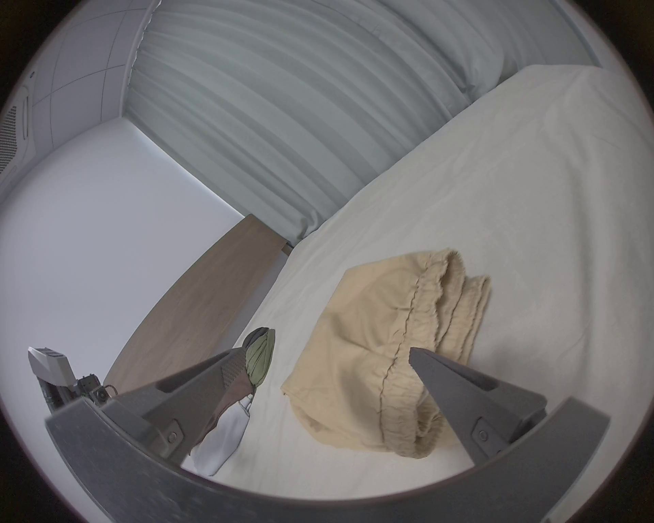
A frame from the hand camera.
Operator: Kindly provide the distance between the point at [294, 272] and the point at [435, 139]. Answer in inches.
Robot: About 34.9 in, straight-line.
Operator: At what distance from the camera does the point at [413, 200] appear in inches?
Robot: Close to 15.7 in.
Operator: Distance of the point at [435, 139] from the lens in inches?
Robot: 22.8 in or so.
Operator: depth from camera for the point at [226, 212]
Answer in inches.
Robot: It's about 50.8 in away.
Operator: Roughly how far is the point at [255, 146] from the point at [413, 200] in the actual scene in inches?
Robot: It's about 42.3 in.
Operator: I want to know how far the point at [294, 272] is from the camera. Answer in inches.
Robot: Roughly 34.0 in.
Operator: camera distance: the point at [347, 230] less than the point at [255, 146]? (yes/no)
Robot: yes
